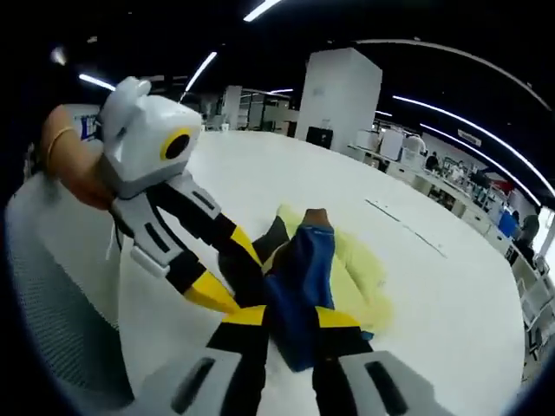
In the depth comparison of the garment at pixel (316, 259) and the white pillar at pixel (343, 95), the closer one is the garment.
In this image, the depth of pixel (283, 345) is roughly 12.1 cm.
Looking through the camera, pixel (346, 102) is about 235.3 cm away.
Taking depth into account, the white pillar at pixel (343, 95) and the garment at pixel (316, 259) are 306.0 cm apart.
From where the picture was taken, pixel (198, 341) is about 12.3 cm away.
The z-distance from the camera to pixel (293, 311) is 11.8 cm.
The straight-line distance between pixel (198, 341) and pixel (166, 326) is 3.6 cm.
